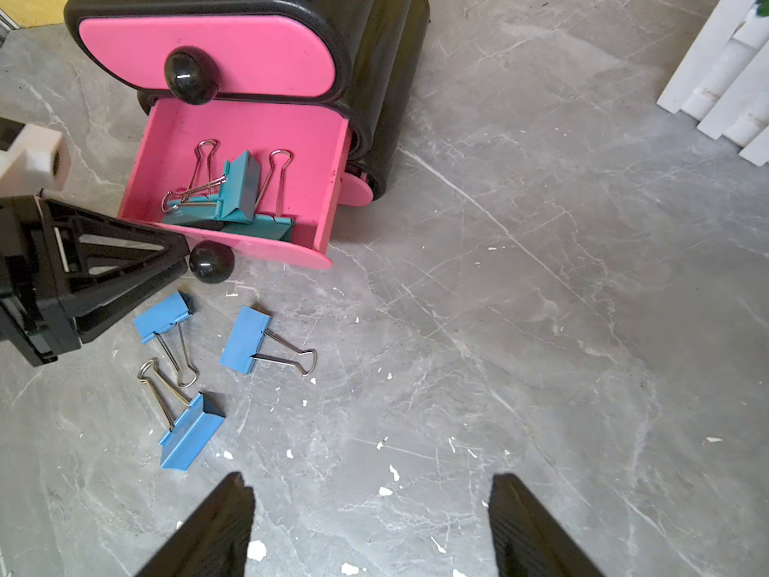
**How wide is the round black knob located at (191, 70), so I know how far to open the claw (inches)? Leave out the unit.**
1.2

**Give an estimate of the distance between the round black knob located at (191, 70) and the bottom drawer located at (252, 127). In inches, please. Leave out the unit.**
3.4

